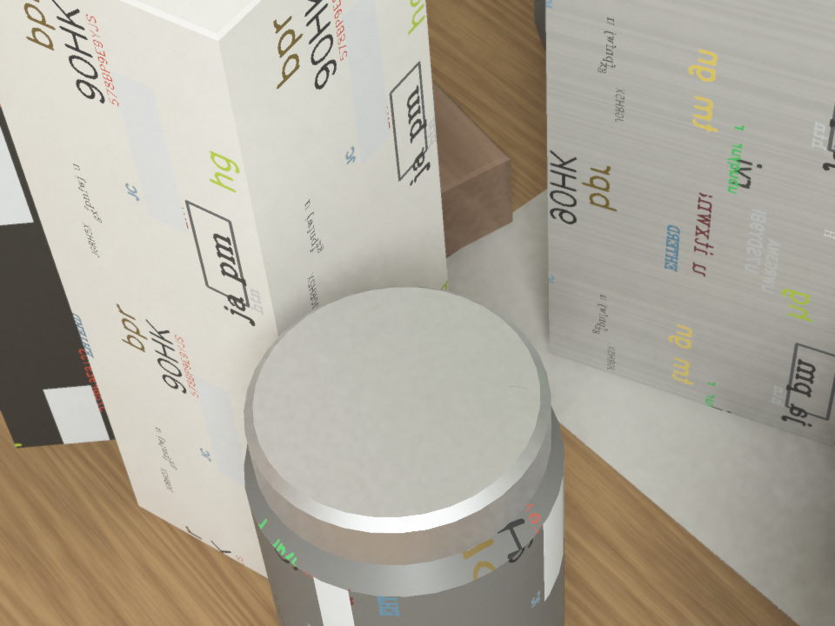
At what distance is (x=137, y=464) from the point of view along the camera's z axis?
0.471 meters

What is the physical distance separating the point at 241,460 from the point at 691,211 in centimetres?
13.3

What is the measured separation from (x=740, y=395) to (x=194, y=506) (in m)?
0.159

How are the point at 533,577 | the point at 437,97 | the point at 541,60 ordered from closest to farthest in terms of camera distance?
the point at 533,577
the point at 437,97
the point at 541,60

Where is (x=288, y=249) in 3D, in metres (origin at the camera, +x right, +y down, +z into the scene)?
(-0.027, -0.014, 0.360)

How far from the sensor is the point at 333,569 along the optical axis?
32.1 cm

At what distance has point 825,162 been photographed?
1.345 feet

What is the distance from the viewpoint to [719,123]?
417 millimetres

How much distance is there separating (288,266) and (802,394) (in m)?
0.181

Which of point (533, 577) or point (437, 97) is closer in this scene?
point (533, 577)

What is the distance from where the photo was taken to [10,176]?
423 millimetres

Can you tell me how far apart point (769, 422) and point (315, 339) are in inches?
8.01

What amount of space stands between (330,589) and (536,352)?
0.060 metres

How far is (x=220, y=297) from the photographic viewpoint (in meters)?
0.375

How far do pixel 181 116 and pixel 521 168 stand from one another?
9.96 inches

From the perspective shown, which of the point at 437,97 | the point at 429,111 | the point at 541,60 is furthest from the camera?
the point at 541,60

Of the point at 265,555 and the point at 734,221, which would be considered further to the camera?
the point at 734,221

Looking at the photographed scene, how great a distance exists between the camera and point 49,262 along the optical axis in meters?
0.447

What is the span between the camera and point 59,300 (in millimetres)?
459

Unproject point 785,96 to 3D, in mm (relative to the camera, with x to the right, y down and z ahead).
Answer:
(87, -51, 401)

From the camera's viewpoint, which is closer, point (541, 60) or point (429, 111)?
point (429, 111)

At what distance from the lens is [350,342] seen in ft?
1.092

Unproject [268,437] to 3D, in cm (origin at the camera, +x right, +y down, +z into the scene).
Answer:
(-2.8, 2.3, 31.9)
